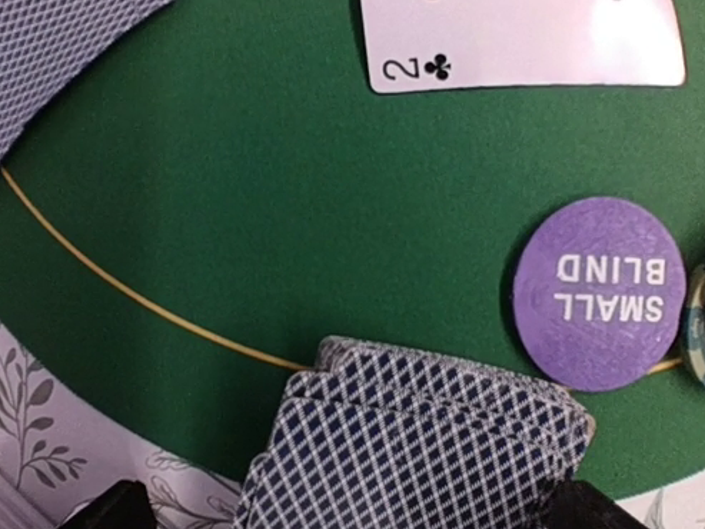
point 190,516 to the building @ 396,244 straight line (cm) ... not in frame
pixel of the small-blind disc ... 601,293
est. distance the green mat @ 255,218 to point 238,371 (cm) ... 3.8
